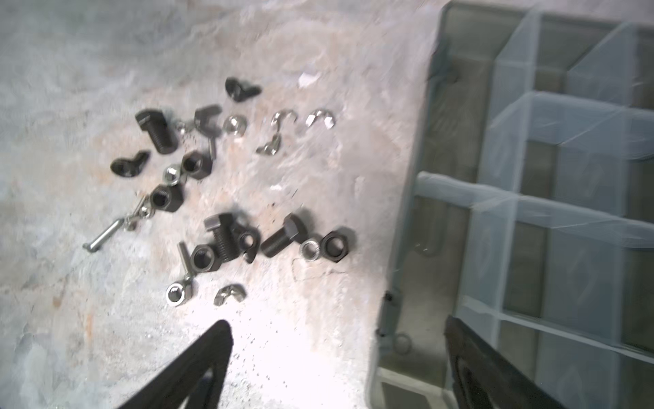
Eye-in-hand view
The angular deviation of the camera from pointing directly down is 12 deg.
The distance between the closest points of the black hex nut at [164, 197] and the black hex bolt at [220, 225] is 3.9 centimetres.
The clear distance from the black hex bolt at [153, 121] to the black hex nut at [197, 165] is 1.8 centimetres.
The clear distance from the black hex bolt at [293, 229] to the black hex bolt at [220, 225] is 2.2 centimetres.
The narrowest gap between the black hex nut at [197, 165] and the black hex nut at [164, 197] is 1.5 centimetres.
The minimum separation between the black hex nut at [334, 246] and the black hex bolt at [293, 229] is 1.5 centimetres.
